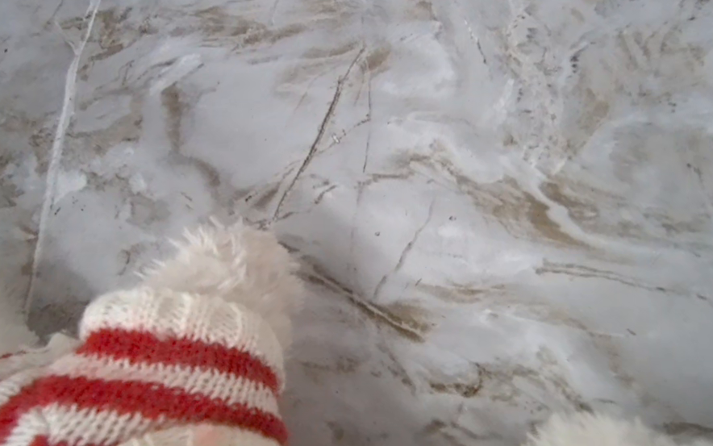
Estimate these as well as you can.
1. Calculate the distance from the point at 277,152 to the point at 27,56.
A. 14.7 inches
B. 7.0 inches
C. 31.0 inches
B
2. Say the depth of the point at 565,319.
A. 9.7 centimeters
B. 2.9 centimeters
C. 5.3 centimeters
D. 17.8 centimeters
D
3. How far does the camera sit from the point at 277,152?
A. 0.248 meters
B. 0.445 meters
A
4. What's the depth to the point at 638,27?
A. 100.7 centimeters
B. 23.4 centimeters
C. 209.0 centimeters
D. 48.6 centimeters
B
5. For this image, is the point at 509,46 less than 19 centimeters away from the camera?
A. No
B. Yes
A
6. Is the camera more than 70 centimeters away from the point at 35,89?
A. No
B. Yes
A
